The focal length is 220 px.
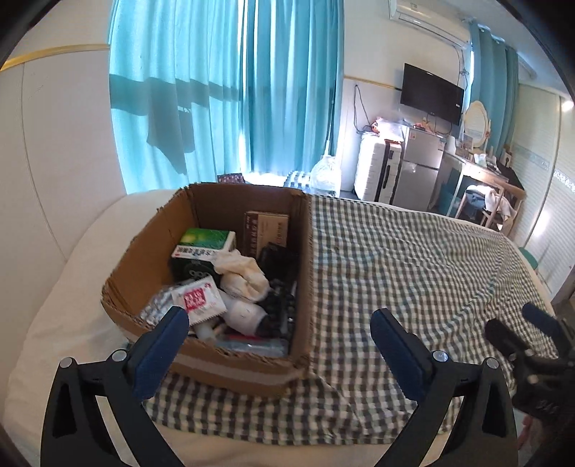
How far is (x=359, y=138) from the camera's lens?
183.7 centimetres

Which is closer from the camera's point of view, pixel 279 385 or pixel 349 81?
pixel 279 385

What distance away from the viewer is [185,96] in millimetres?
884

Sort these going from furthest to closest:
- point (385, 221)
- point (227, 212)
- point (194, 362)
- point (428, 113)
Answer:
point (428, 113)
point (385, 221)
point (227, 212)
point (194, 362)

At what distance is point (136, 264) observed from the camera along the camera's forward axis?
0.830ft

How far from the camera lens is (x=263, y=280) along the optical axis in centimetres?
29.0

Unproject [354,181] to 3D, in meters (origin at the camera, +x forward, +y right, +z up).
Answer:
(2.071, 0.761, 0.651)

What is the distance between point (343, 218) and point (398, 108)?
1850 mm

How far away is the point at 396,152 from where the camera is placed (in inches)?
58.45

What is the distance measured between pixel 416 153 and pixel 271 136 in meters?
1.367

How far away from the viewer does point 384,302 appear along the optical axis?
0.362 meters

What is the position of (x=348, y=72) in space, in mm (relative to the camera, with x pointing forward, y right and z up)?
(1465, 619, 1556)

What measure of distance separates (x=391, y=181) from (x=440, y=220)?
1314mm

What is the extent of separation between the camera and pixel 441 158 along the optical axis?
4.729ft

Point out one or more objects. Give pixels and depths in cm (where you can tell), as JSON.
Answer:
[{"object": "suitcase", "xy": [374, 172], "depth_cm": 163.9}, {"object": "cream lace cloth", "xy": [244, 277]}, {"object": "cardboard box", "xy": [144, 266], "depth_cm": 27.1}, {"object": "checked cloth", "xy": [395, 272], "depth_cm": 41.8}, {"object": "small fridge", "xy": [418, 168], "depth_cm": 152.8}, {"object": "dark bead string", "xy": [282, 305]}]

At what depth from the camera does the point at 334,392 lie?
0.770ft

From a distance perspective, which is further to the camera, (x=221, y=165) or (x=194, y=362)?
(x=221, y=165)

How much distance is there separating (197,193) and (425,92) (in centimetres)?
221.1
